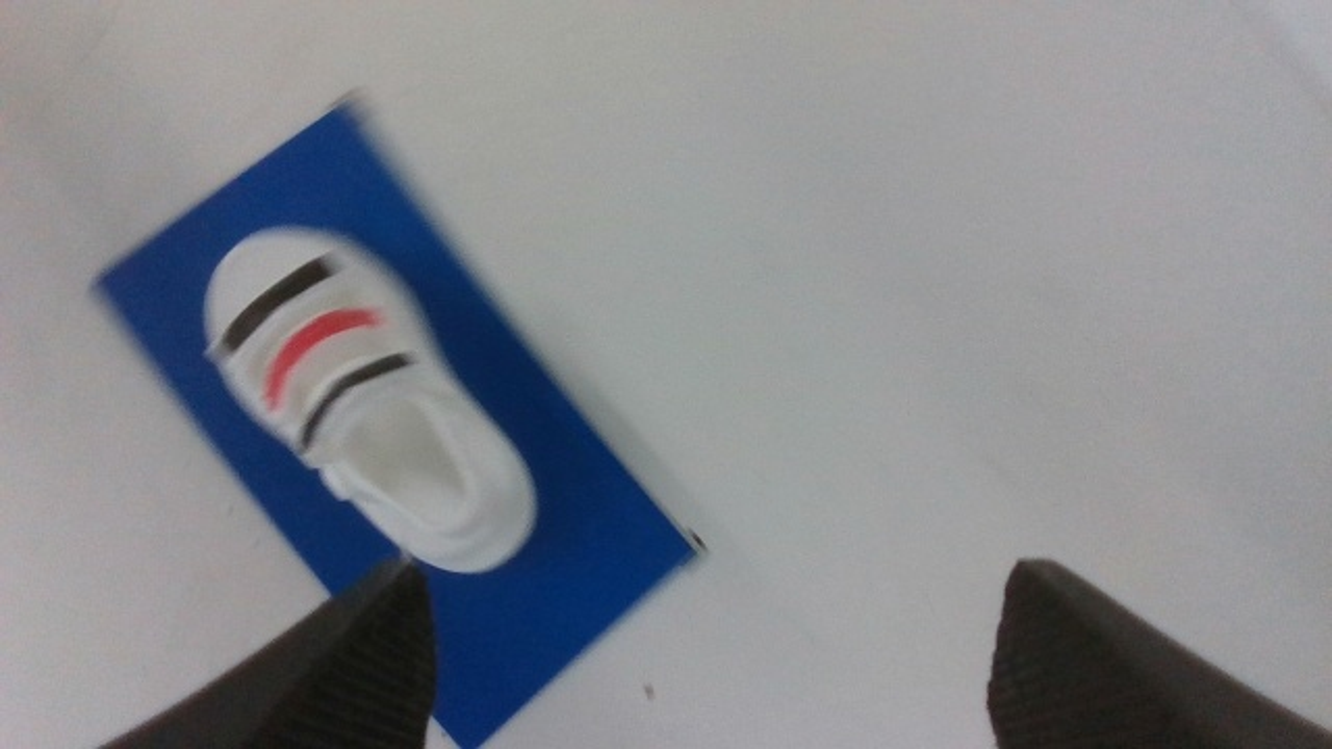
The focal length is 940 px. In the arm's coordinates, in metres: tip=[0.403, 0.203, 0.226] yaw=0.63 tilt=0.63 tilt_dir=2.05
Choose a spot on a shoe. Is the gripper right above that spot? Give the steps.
Shoe: pixel (321, 342)
Where the gripper would land: (623, 637)
Offset right in the image ≈ -0.091 m
Offset up in the image ≈ 0.082 m
Image right, in the arm's axes = (cos(yaw), sin(yaw)) = (cos(0.63), sin(0.63)) = (0.808, 0.589)
Image up, in the arm's axes = (-sin(yaw), cos(yaw)) = (-0.589, 0.808)
Move = offset right · image right + offset up · image up = -0.091 · (0.808, 0.589) + 0.082 · (-0.589, 0.808) = (-0.122, 0.013) m
Target = tip + move = (0.403, 0.203) + (-0.122, 0.013) = (0.281, 0.216) m
Length of the move = √((-0.122)² + 0.013²) = 0.123 m
Lined up (within 0.02 m)? 0.123 ≥ 0.02, so no
